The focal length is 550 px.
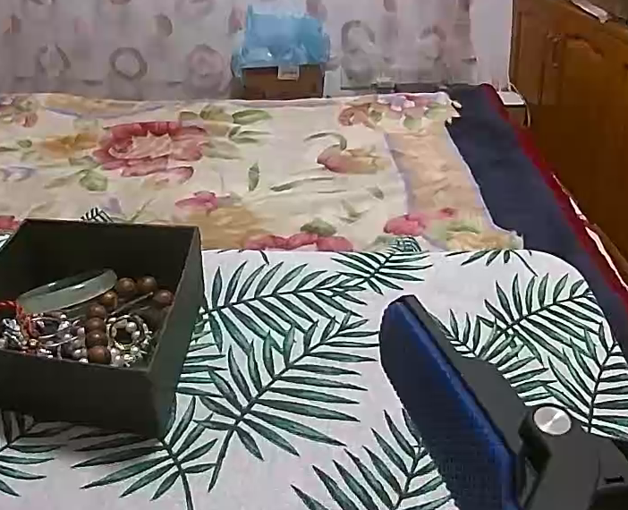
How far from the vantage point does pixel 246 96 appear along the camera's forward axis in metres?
1.92

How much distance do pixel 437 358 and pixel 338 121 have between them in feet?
4.22

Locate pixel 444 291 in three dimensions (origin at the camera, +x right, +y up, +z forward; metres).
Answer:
(0.093, -0.027, 0.383)

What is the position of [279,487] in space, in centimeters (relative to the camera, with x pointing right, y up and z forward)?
(-1.1, -11.7, 26.1)

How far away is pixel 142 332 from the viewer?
1.056 feet

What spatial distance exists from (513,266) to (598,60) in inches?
57.07

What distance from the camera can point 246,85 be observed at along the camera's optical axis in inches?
75.16

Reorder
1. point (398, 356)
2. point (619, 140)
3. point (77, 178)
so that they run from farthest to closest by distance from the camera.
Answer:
point (619, 140) > point (77, 178) > point (398, 356)

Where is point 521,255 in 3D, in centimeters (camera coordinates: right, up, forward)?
(16.5, -0.6, 41.3)

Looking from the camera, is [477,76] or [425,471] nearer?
[425,471]

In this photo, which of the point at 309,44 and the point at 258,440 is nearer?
the point at 258,440

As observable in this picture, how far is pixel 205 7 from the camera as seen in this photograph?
76.75 inches

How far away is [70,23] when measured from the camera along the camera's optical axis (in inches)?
75.07

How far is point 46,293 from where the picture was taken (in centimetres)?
31.0

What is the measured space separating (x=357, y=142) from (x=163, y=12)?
3.842 ft

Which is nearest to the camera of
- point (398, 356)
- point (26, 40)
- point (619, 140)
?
point (398, 356)

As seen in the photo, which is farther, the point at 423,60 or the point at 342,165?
the point at 423,60

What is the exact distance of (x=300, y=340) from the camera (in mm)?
346

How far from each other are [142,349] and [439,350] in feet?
0.80

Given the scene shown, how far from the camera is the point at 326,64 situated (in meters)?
2.08

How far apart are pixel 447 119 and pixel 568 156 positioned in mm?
708

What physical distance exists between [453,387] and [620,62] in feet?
5.47

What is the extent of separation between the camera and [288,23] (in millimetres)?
1977
